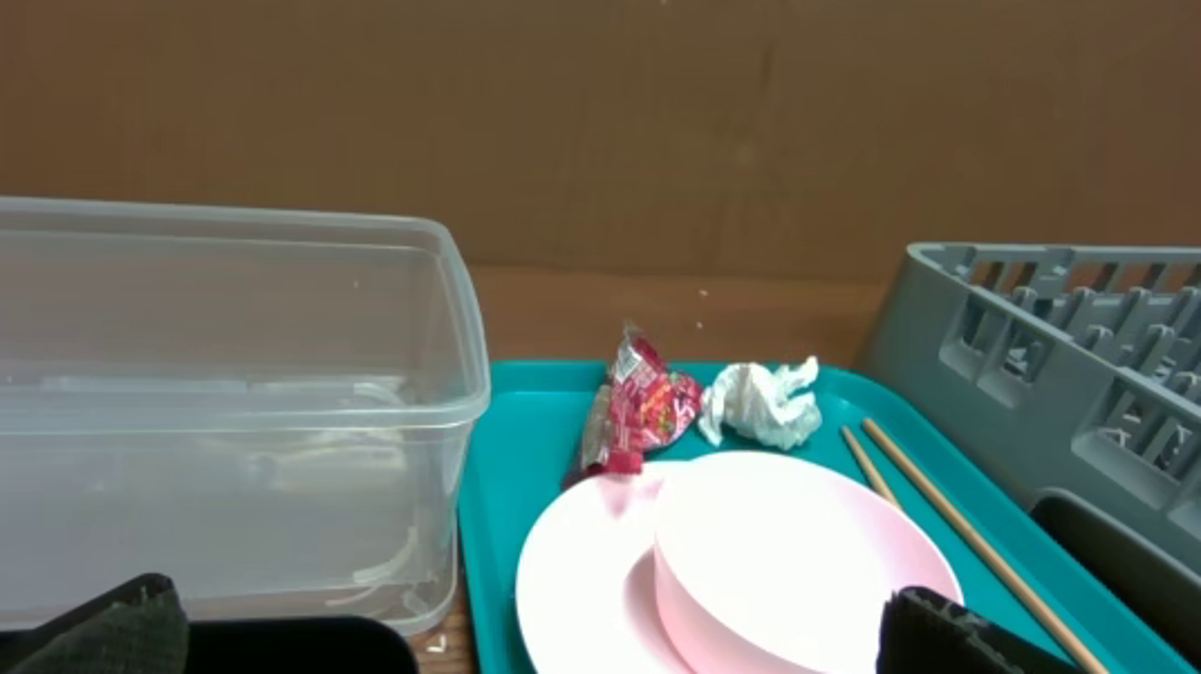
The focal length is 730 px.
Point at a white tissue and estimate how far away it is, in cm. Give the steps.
Location: (749, 401)
Edge pixels: (703, 410), (815, 402)
Apparent size = √((815 - 703)² + (410 - 402)²) = 112 px
Real size ≈ 6.2 cm
Distance = focal length × real size / apparent size = 730 × 6.2 / 112 = 40.4 cm
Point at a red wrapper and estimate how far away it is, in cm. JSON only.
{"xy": [650, 397], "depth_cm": 42.7}
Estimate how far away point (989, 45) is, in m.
0.609
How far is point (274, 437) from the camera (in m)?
0.238
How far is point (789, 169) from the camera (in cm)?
63.7
